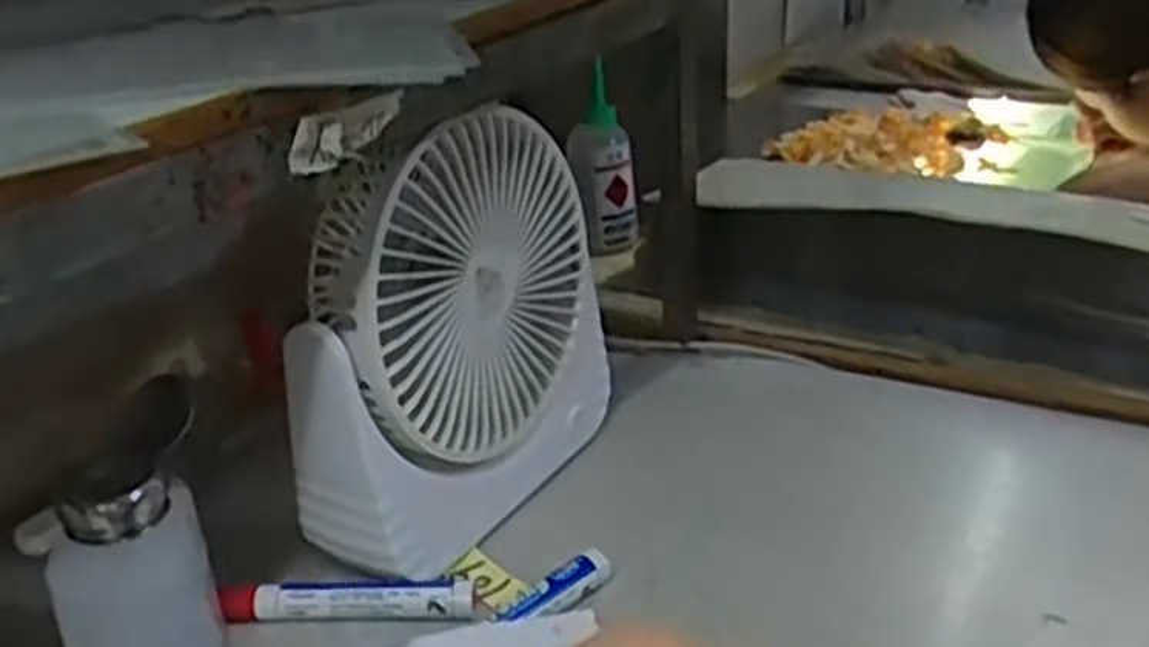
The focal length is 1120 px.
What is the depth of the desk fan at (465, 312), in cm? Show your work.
Edges: (444, 120), (444, 571)
Real size across the view ≈ 21.7 cm
Size in the image = 571 − 120 = 451 px
Distance from the camera = focal length × real size ÷ size in the image = 1120 × 21.7 ÷ 451 = 53.9 cm
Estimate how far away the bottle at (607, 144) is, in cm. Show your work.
Edges: (593, 65), (636, 241)
Real size across the view ≈ 14.0 cm
Size in the image = √((636 − 593)² + (241 − 65)²) = 181 px
Distance from the camera = focal length × real size ÷ size in the image = 1120 × 14.0 ÷ 181 = 86.6 cm
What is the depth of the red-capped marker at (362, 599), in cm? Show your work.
Edges: (219, 603), (475, 598)
Real size across the view ≈ 11.4 cm
Size in the image = √((475 − 219)² + (603 − 598)²) = 256 px
Distance from the camera = focal length × real size ÷ size in the image = 1120 × 11.4 ÷ 256 = 49.9 cm
